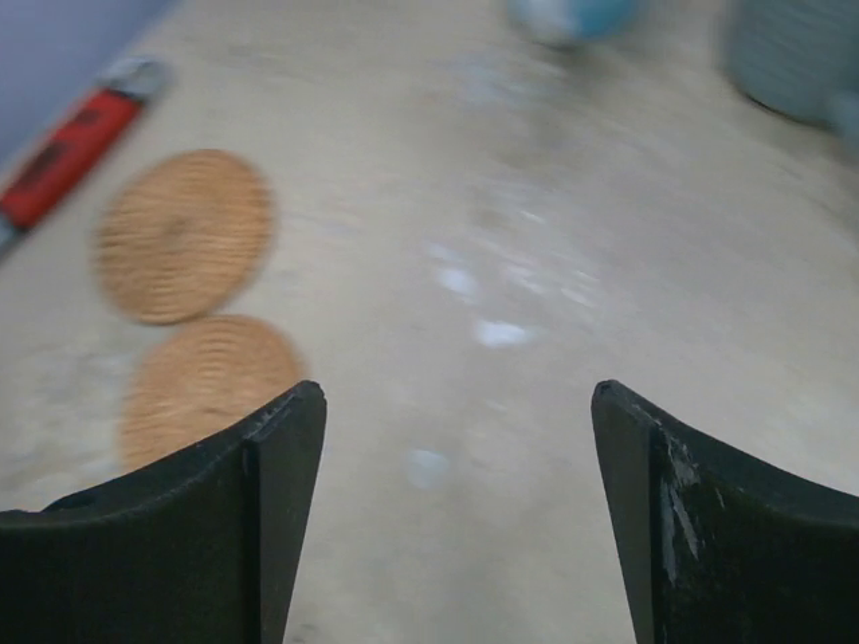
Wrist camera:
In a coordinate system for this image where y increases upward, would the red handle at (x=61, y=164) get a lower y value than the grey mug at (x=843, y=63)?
yes
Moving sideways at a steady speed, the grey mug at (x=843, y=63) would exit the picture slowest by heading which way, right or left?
left
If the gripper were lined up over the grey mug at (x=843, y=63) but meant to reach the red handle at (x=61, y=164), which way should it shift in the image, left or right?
left
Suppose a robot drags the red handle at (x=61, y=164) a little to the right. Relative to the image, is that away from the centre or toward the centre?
toward the centre
